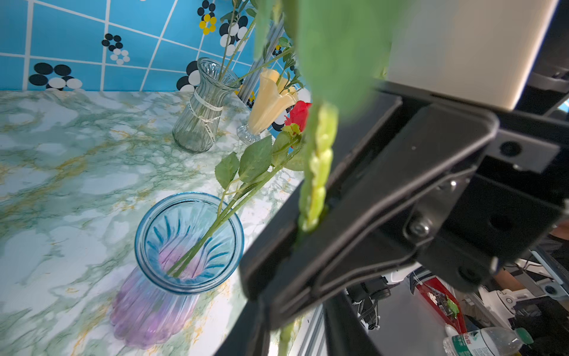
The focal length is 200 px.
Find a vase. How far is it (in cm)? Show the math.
Pixel: (194, 130)
Opposite edges: (190, 151), (221, 66)
Size in the image = √((221 - 190)² + (151 - 66)²) = 90 px
Actual size ≈ 22.1 cm
Depth = focal length × actual size / size in the image = 200 × 22.1 / 90 = 49.1 cm
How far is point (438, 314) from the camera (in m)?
0.759
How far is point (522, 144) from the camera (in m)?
0.069
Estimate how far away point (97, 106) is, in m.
0.466
